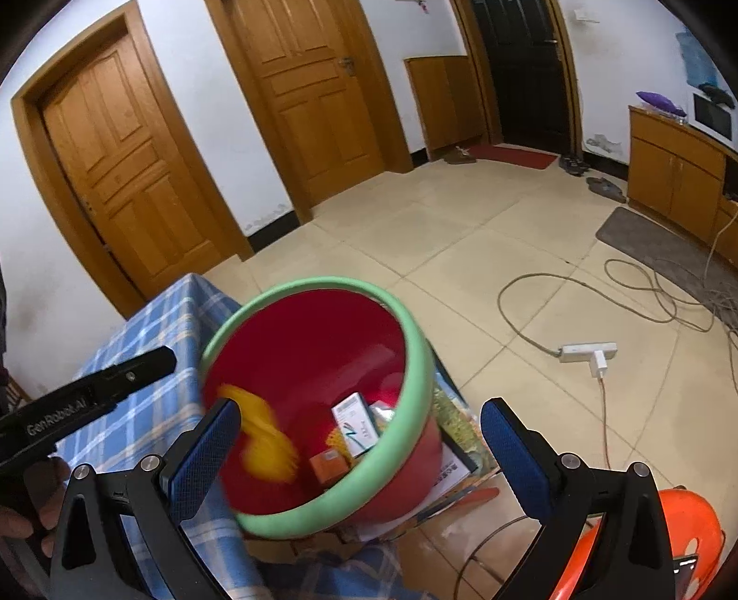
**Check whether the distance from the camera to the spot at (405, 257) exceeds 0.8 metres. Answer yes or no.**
Yes

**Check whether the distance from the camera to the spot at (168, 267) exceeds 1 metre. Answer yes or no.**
Yes

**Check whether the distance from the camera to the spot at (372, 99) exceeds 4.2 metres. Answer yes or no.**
No

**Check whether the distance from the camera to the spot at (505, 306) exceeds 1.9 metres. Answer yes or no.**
No

